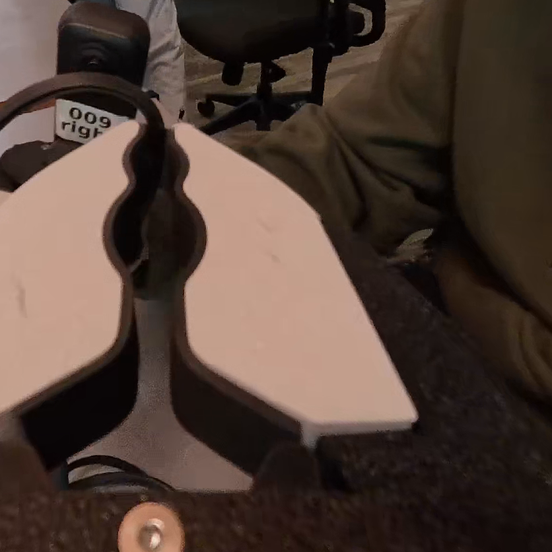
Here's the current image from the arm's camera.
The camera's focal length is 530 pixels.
So how far away from us is the surface at (524, 224) in this picture?
[A] 0.87 m [B] 0.41 m [C] 1.83 m

B

Tell me the distance from the camera to the surface at (481, 523).
[A] 0.02 m [B] 0.07 m [C] 0.04 m

B

depth of the surface at (156, 543)
[A] 0.21 m [B] 0.11 m [C] 0.41 m [D] 0.06 m

D

How far does the surface at (273, 140) lie from the point of view of this shot?
[A] 1.03 m [B] 0.47 m

B

Depth estimate for the surface at (37, 294), please.
[A] 0.13 m [B] 0.04 m [C] 0.07 m

C

